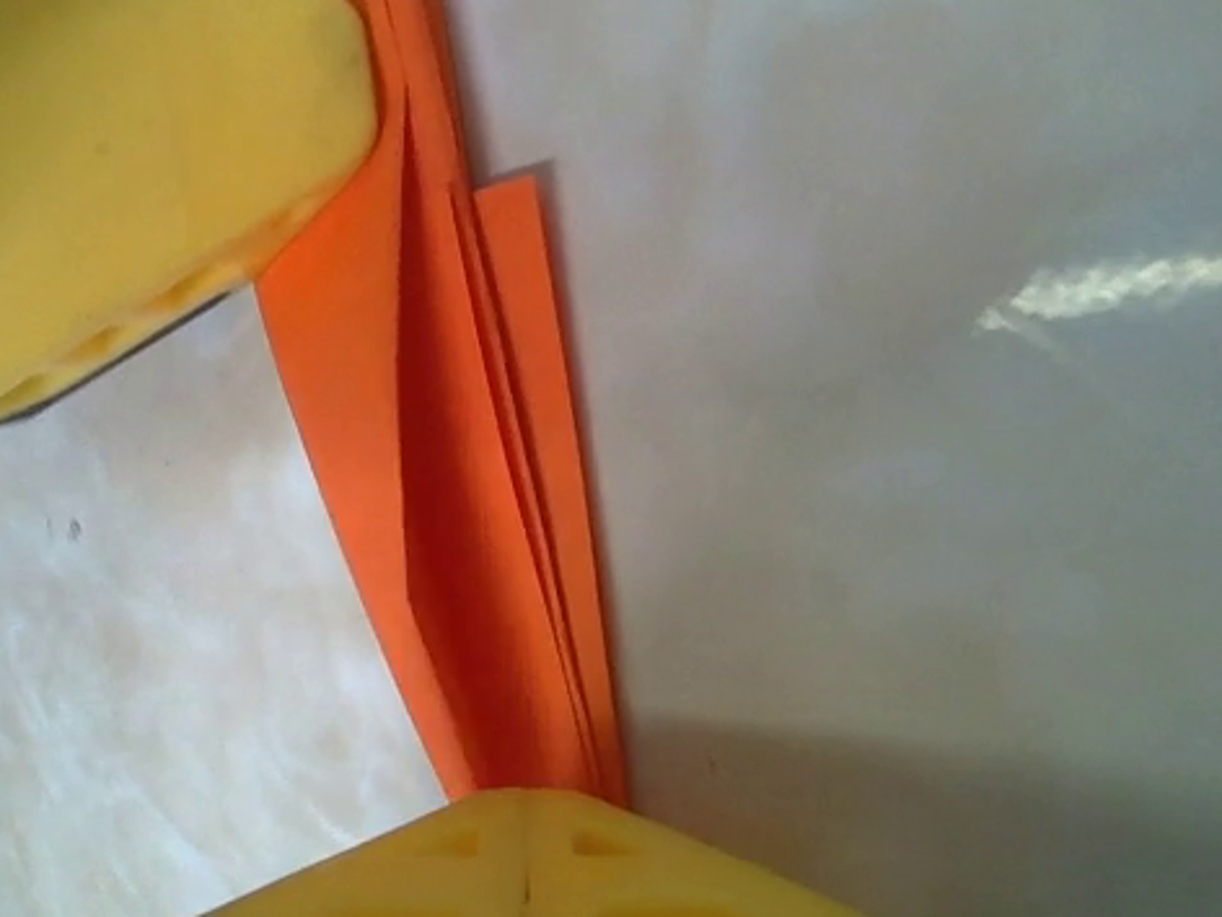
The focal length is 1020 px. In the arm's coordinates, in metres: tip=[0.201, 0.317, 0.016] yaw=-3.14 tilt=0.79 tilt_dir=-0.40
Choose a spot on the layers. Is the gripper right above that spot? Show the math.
Layers: at (475, 423)
Going straight down, the gripper lands at: (589, 807)
Offset right in the picture ≈ -0.010 m
Offset up in the picture ≈ 0.037 m
Picture right, in the arm's axes = (cos(yaw), sin(yaw)) = (cos(-3.14), sin(-3.14)) = (-1.000, -0.002)
Picture up, in the arm's axes = (-sin(yaw), cos(yaw)) = (0.002, -1.000)
Move = offset right · picture right + offset up · picture up = -0.010 · (-1.000, -0.002) + 0.037 · (0.002, -1.000) = (0.010, -0.037) m
Target = tip + move = (0.201, 0.317) + (0.010, -0.037) = (0.211, 0.280) m
Length of the move = √(0.010² + (-0.037)²) = 0.038 m
Lined up (within 0.02 m)? 0.038 ≥ 0.02, so no
